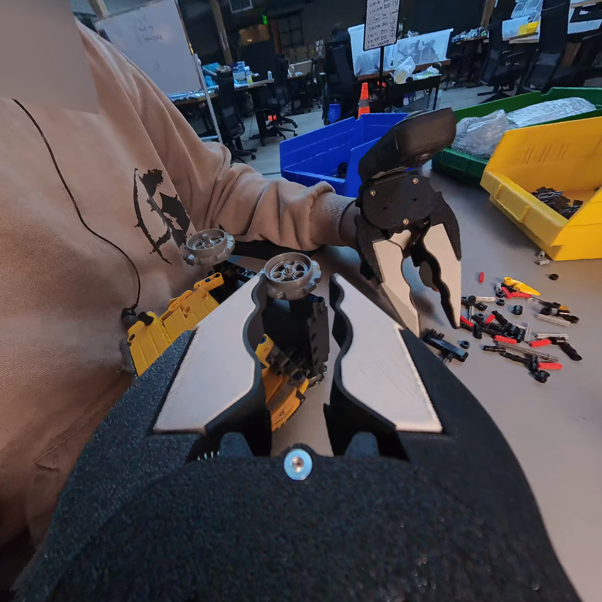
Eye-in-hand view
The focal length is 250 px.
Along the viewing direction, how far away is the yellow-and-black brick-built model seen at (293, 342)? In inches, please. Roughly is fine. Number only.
7
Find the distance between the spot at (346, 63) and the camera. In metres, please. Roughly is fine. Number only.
2.45
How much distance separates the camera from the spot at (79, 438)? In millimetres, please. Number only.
227
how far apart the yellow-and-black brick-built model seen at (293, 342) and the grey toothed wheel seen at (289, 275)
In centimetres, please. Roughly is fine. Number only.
6
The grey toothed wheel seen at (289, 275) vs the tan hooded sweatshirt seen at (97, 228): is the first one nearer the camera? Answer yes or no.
yes
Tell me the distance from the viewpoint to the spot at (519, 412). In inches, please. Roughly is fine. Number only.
8
